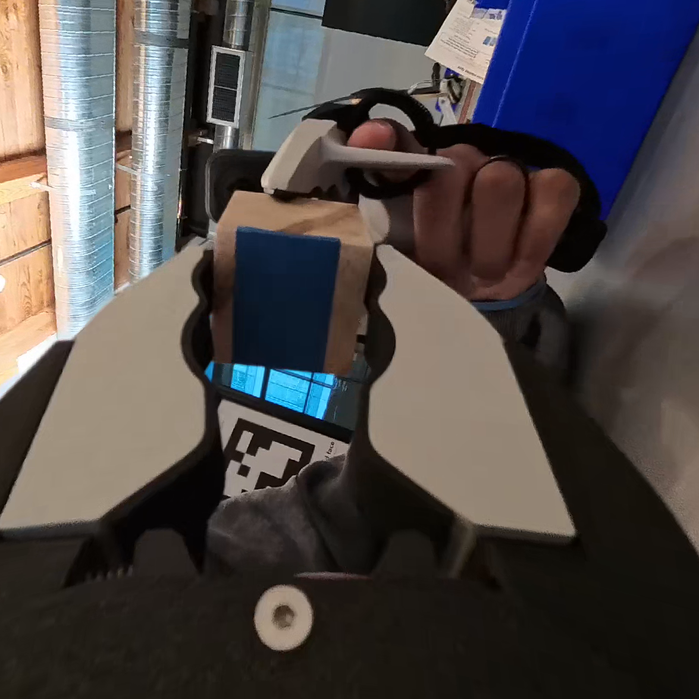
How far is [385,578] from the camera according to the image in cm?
5.8

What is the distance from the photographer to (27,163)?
9.407ft

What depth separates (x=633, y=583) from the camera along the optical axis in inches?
2.57

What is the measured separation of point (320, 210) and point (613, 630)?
0.347 ft

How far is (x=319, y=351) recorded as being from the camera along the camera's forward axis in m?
0.128

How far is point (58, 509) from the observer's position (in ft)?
0.203

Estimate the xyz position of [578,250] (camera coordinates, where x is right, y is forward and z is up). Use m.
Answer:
(0.101, 0.227, 0.048)

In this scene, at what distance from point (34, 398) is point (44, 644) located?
40 mm

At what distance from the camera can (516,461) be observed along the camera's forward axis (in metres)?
0.076

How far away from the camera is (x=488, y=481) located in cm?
7.3

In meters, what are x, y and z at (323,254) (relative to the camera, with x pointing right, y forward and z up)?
(-0.007, 0.115, 0.024)

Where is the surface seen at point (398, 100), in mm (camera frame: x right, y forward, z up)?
(18, 181, 100)

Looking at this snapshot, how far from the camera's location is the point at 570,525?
0.229 ft

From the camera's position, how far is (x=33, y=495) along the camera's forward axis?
0.063 meters
